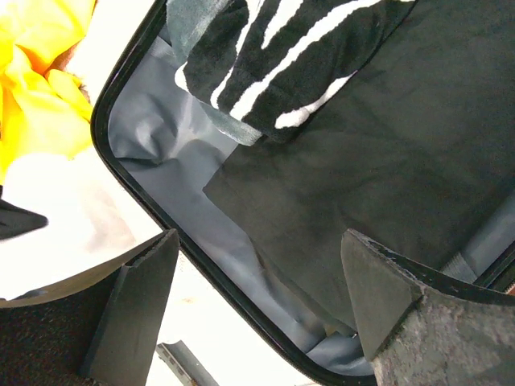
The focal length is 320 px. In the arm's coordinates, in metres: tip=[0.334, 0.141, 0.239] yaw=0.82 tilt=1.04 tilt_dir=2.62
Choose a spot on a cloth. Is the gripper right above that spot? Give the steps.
Cloth: at (403, 161)
Going straight down, the gripper lands at: (313, 236)
Offset right in the image ≈ 0.072 m
Offset up in the image ≈ 0.060 m
Image right, in the arm's axes = (cos(yaw), sin(yaw)) = (cos(0.82), sin(0.82)) = (0.682, 0.731)
Image up, in the arm's axes = (-sin(yaw), cos(yaw)) = (-0.731, 0.682)
Move = offset right · image right + offset up · image up = 0.072 · (0.682, 0.731) + 0.060 · (-0.731, 0.682) = (0.005, 0.094) m
Target = tip + move = (0.334, 0.141) + (0.005, 0.094) = (0.339, 0.235) m
Distance to move = √(0.005² + 0.094²) = 0.094 m
Lined up (within 0.02 m)? 0.094 ≥ 0.02, so no
